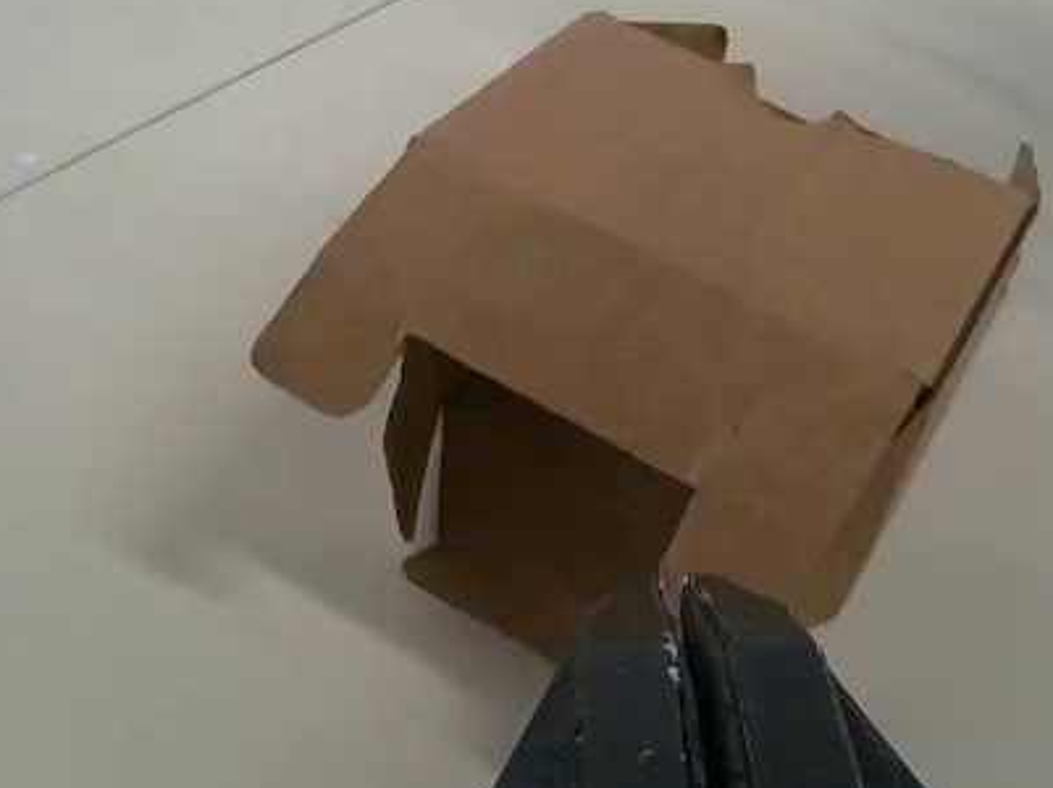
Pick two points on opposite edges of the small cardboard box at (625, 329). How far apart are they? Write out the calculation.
True span: about 12.1 cm
Opposite edges: (476, 617), (753, 83)
Span in the image = sqrt((753 - 476)^2 + (617 - 83)^2) = 602 px
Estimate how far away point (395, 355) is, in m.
0.162
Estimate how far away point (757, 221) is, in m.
0.178
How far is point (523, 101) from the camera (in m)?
0.195
